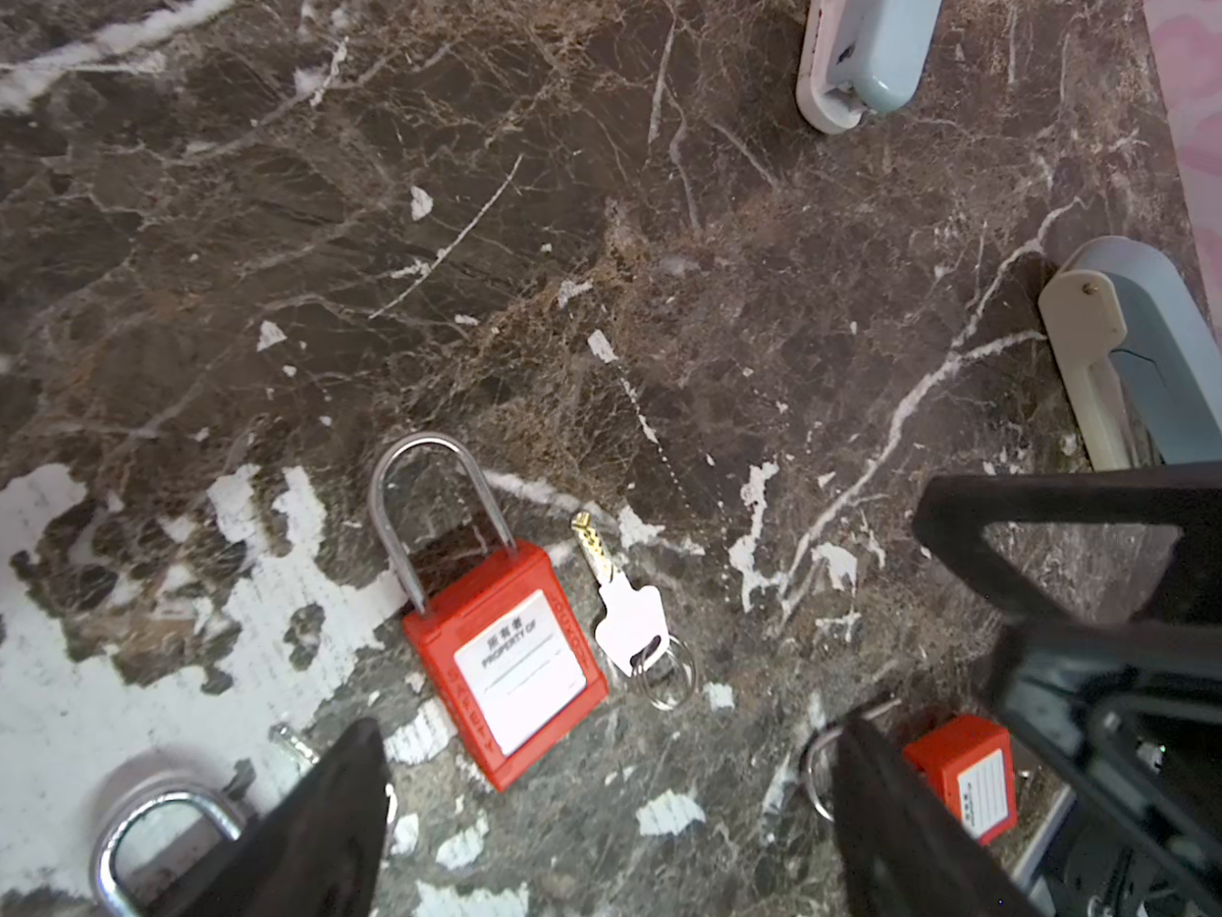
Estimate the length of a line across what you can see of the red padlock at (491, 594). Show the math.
True size ≈ 3.9 cm
Edge pixels: (409, 637), (551, 563)
Size in the image = √((551 - 409)² + (637 - 563)²) = 160 px
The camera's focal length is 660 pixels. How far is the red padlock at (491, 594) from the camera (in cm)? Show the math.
Distance from the camera = focal length × true size / size in the image = 660 × 3.9 / 160 = 16.1 cm
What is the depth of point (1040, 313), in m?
0.351
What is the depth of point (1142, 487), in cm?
14.5
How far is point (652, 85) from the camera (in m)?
0.228
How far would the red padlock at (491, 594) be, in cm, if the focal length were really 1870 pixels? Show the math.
Distance from the camera = focal length × true size / size in the image = 1870 × 3.9 / 160 = 45.6 cm
